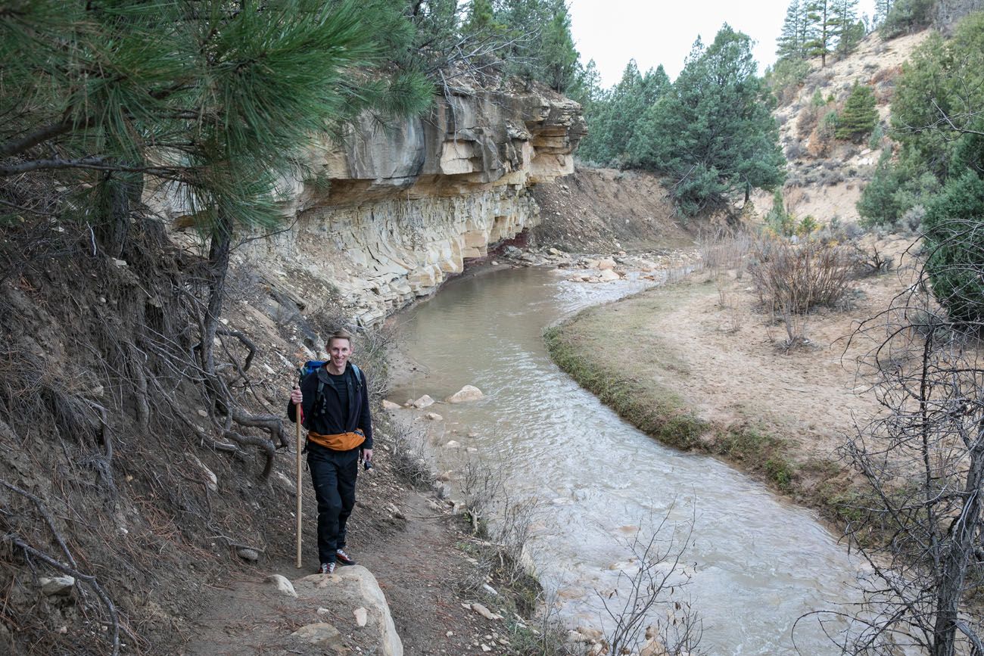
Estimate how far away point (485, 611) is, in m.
4.84
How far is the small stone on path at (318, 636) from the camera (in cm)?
352.9
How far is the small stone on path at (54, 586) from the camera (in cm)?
296.9
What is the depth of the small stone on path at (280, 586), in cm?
398.6
